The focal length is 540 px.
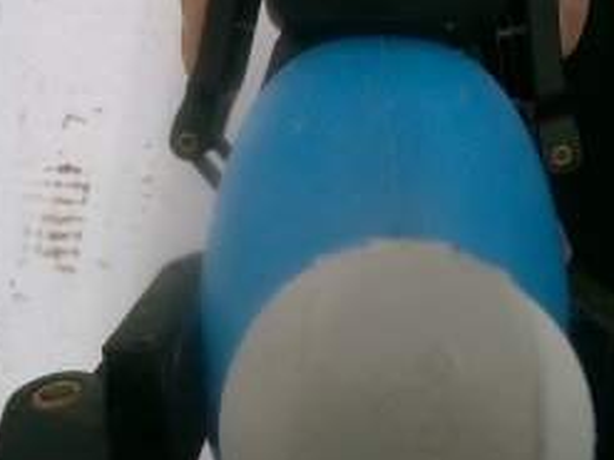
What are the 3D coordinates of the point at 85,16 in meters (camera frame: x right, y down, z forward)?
(-0.147, -0.142, 0.364)

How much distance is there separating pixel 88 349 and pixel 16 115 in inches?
6.46

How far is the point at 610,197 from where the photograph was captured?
43.7 centimetres

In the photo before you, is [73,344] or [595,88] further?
[595,88]

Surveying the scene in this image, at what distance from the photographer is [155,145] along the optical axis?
0.360 metres

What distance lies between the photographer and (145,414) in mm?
69

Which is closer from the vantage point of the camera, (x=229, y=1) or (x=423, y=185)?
(x=423, y=185)

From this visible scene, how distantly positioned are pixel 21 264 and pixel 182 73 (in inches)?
6.62

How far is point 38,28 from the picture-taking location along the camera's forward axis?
365 mm

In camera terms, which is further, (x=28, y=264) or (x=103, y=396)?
(x=28, y=264)

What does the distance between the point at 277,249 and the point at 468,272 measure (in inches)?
0.88

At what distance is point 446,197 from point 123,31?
0.355 meters

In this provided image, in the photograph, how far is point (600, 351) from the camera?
7.3cm

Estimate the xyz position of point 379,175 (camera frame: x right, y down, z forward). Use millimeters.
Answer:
(9, -6, 64)

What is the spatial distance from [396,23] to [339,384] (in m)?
0.075

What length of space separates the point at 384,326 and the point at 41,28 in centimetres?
39.1

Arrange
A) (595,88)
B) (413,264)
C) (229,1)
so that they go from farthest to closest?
1. (595,88)
2. (229,1)
3. (413,264)

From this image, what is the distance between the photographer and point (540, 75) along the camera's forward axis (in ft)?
0.428

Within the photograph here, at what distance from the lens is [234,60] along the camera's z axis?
0.139 meters

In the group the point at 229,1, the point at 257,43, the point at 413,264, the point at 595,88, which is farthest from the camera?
the point at 595,88

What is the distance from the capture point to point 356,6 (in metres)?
0.102

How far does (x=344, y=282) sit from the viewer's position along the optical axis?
0.056 m

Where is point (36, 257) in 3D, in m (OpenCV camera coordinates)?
(-0.182, 0.019, 0.360)
